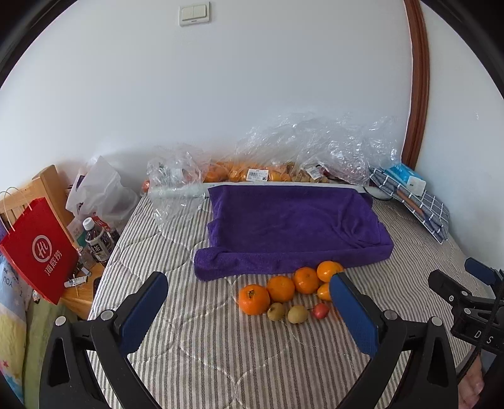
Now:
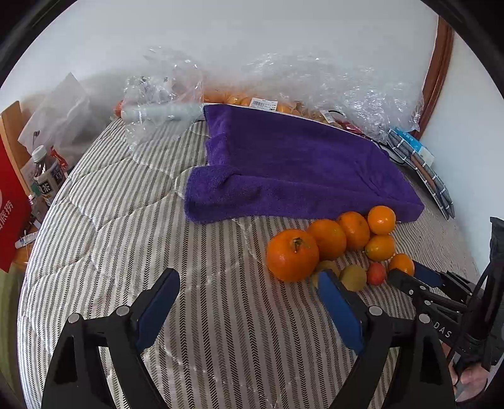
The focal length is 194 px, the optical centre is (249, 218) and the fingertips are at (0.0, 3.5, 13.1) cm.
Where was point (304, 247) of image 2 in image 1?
[255, 296]
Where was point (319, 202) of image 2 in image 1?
[279, 262]
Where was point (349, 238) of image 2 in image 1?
[298, 287]
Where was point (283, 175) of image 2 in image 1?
[261, 243]
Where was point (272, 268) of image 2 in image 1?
[240, 307]
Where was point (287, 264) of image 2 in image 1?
[246, 305]
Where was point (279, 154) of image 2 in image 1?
[262, 224]
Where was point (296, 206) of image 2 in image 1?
[264, 267]
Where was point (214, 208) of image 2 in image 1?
[212, 271]
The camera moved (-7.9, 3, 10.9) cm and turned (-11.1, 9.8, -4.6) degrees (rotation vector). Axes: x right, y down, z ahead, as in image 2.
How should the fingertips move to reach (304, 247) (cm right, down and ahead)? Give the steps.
Match in image 1: (255, 296)
Lens distortion: small
With the camera's turn undone = (255, 296) rotated by (11.1, -9.8, 4.6) degrees = (218, 255)
Shift in x = 218 - 304 = -86 px
Pixels from centre = 218 - 249 = -31 px
Depth = (focal length × move right - pixels from centre × move ahead) / shift = (194 × (-7.9) - (-31) × 10.9) / (-86) = (-1532.6 - (-337.9)) / (-86) = -1194.7 / (-86) = 13.9 cm
Right of the camera ≈ 4.1 cm
Down from the camera ≈ 2.1 cm
From the fingertips = (right, down, depth) - fingertips = (4.1, 2.1, 13.9) - (0.0, 3.5, 13.1) = (4.1, -1.4, 0.8) cm
Would closing now pinch that exact spot? maybe
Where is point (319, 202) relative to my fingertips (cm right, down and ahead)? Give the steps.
Match in image 1: (279, 262)
Lens distortion: small
With the camera's turn undone = (279, 262) rotated by (11.1, -9.8, 4.6) degrees = (243, 224)
Shift in x = 243 - 319 = -76 px
Pixels from centre = 243 - 249 = -6 px
Depth = (focal length × move right - pixels from centre × move ahead) / shift = (194 × (-7.9) - (-6) × 10.9) / (-76) = (-1532.6 - (-65.4)) / (-76) = -1467.2 / (-76) = 19.3 cm
Right of the camera ≈ 7.3 cm
Down from the camera ≈ -1.7 cm
From the fingertips = (right, down, depth) - fingertips = (7.3, -1.7, 19.3) - (0.0, 3.5, 13.1) = (7.3, -5.2, 6.2) cm
Would closing now pinch that exact spot? no
